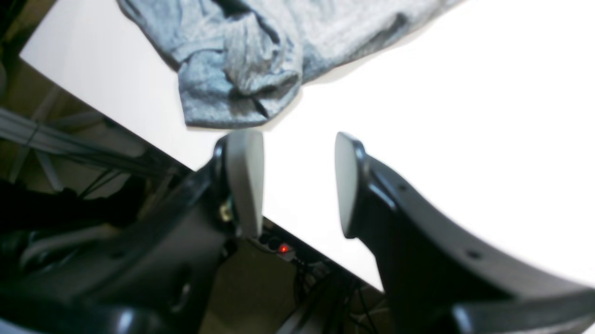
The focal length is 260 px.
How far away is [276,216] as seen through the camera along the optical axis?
0.713 ft

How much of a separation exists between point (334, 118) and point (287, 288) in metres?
0.851

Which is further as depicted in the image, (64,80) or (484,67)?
(64,80)

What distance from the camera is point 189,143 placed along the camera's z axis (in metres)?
0.267

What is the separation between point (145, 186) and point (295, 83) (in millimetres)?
1248

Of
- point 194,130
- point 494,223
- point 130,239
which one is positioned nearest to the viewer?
point 130,239

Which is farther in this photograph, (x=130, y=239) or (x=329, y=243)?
(x=329, y=243)

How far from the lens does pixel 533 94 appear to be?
0.189 m

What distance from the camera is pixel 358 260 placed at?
19.2 cm

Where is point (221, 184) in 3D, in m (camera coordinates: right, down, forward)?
(-0.026, 0.006, 0.085)

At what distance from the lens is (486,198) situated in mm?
181

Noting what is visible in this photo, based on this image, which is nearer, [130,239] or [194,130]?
[130,239]

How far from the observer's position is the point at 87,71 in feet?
1.047

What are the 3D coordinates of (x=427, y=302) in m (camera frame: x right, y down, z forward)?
(0.031, 0.033, 0.061)

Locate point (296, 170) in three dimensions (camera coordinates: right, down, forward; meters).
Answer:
(-0.001, 0.003, 0.222)

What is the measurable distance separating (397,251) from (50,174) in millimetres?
2102

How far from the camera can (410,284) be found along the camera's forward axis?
0.067 meters

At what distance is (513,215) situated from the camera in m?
0.175

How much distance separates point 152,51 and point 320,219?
0.280 meters

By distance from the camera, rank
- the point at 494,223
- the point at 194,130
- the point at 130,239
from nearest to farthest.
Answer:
the point at 130,239 → the point at 494,223 → the point at 194,130

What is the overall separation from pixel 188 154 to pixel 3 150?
2084 millimetres

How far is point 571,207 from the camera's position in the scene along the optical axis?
0.556 feet

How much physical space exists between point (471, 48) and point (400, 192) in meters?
0.206
